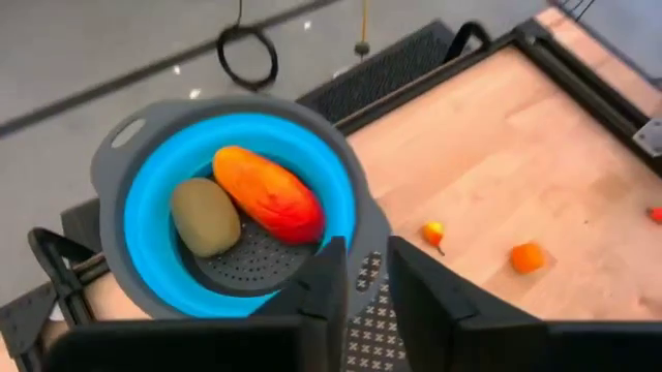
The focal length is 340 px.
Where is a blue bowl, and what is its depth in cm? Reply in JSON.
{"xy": [140, 212], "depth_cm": 26.6}
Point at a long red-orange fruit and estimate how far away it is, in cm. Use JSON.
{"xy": [267, 192], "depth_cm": 28.4}
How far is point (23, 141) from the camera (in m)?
1.38
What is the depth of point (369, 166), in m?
0.53
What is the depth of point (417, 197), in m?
0.52
